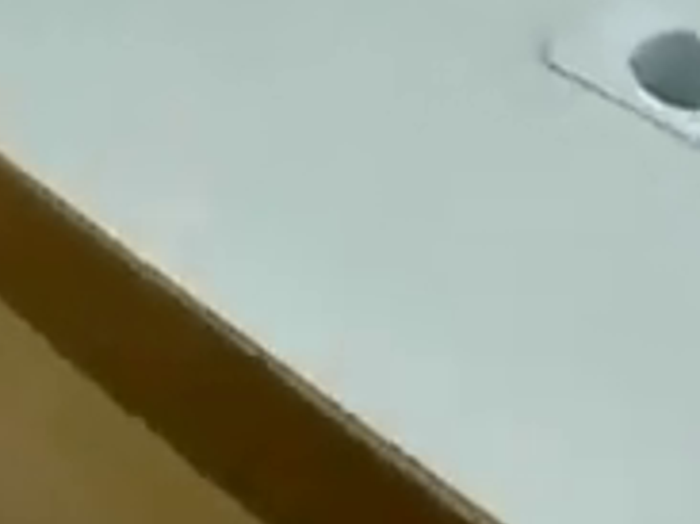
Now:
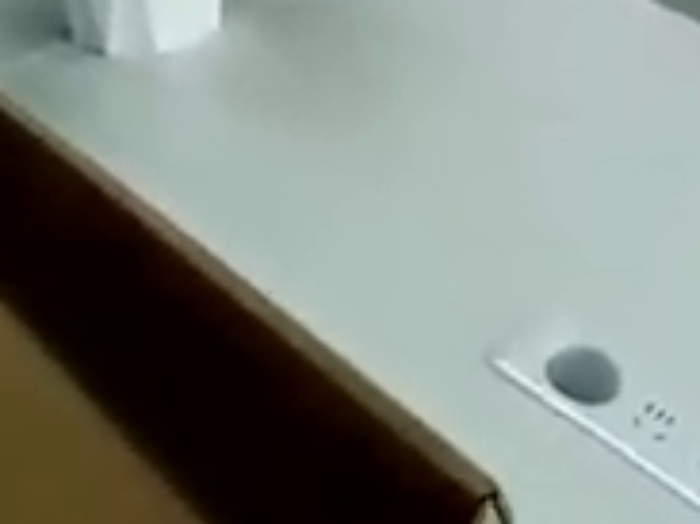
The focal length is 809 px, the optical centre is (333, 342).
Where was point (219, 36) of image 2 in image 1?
out of view
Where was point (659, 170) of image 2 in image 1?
out of view
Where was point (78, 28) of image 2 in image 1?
out of view
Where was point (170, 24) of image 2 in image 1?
out of view
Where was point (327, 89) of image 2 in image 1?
out of view
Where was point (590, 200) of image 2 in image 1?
out of view
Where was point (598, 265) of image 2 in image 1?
out of view
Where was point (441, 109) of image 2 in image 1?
out of view
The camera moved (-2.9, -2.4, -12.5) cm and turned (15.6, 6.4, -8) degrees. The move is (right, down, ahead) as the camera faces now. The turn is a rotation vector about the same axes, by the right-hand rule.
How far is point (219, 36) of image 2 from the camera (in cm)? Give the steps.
In image 1: out of view, so can't triangulate
Depth by eye ≈ 64.8 cm
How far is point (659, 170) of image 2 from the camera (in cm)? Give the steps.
In image 1: out of view, so can't triangulate
Depth by eye ≈ 55.6 cm
